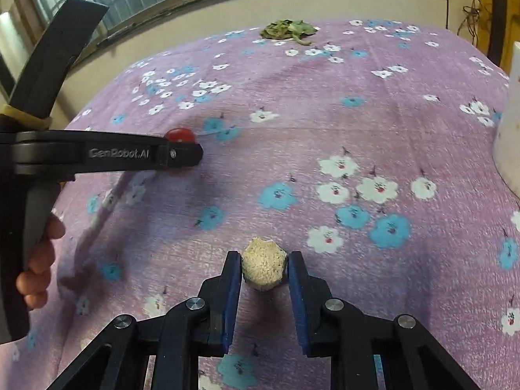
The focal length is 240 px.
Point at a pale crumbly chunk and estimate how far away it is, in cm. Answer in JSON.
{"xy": [262, 259], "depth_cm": 11.4}
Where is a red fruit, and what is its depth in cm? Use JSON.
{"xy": [181, 134], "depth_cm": 19.9}
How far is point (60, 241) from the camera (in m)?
0.190
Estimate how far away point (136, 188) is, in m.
0.202
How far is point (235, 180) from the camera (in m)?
0.180
